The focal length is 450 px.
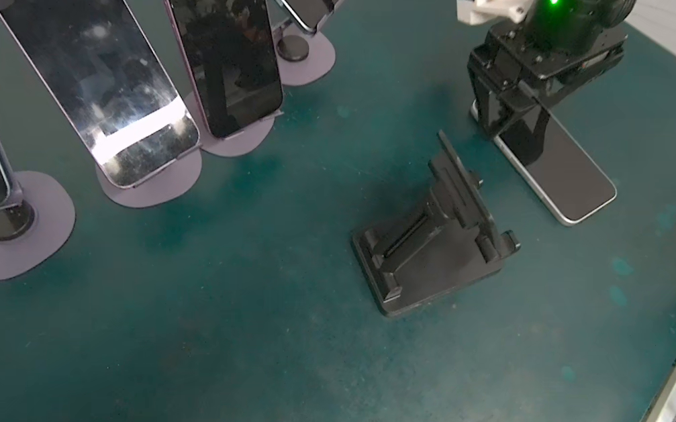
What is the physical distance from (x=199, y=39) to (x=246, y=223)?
0.135m

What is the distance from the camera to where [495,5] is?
0.396 meters

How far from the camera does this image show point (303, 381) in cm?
32.0

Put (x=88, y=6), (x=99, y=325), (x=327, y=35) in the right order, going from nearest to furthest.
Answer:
(x=88, y=6) < (x=99, y=325) < (x=327, y=35)

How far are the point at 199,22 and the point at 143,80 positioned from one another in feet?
0.180

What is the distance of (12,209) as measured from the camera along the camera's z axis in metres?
0.341

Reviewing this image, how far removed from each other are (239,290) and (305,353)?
6.6 cm

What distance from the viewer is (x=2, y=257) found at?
33.0 centimetres

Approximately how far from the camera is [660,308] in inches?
14.99

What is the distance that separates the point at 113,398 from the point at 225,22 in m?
0.249

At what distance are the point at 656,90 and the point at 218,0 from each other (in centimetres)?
49.0

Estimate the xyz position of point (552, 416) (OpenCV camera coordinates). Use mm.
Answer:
(156, 139, 329)

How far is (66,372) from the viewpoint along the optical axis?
0.303 m

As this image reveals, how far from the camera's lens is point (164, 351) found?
317mm

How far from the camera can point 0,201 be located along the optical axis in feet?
0.940

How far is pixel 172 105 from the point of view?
1.068 feet

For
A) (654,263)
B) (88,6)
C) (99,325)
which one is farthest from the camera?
(654,263)

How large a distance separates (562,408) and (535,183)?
18.3 cm

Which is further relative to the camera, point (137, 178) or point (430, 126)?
point (430, 126)

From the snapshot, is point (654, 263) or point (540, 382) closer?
point (540, 382)

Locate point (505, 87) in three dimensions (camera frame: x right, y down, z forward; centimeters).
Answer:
(13.8, -9.6, 37.3)

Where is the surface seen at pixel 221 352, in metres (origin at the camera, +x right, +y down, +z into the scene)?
(-0.083, 0.093, 0.322)

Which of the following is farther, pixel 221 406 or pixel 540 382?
pixel 540 382
